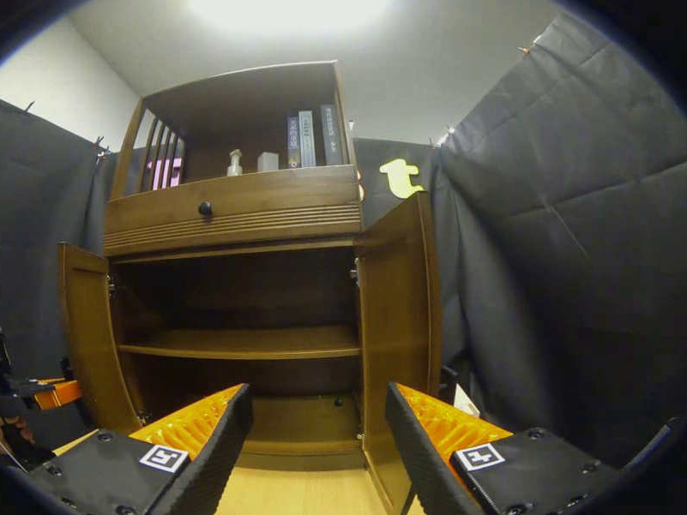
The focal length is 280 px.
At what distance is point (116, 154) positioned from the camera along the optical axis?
102.0 centimetres

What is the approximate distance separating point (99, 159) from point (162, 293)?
1139 millimetres

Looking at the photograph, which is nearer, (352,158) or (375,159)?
(352,158)

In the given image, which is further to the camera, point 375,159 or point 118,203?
point 375,159

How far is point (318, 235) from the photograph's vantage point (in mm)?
473

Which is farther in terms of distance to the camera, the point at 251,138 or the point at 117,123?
the point at 117,123

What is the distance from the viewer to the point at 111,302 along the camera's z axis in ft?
1.424

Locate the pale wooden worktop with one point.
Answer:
[300,513]

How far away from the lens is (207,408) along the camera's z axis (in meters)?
0.102

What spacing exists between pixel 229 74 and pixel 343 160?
45.2cm

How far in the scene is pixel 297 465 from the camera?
0.445 m

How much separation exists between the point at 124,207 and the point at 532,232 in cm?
108.1

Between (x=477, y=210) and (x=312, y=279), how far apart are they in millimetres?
745

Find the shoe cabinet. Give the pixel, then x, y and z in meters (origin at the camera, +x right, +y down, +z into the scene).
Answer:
(236,214), at (-0.193, -0.091, 0.470)

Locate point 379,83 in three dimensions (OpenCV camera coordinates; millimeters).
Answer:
(256, -1255, 1422)

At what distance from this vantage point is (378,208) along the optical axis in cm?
124.9

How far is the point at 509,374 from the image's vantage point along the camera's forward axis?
0.779 meters

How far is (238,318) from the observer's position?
0.764 m

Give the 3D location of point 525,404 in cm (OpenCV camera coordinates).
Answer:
(64.4, 54.9, 66.8)
